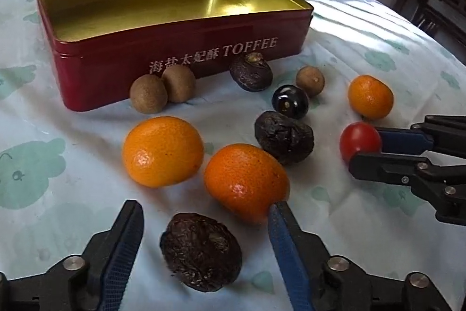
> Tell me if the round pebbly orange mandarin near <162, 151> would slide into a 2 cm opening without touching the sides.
no
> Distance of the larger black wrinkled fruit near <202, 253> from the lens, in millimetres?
103 mm
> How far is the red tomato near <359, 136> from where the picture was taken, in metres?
0.174 m
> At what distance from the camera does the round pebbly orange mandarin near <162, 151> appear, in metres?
0.134 m
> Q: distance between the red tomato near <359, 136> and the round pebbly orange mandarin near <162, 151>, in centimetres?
12.9 cm
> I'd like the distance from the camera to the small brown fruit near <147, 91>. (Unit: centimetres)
17.3 cm
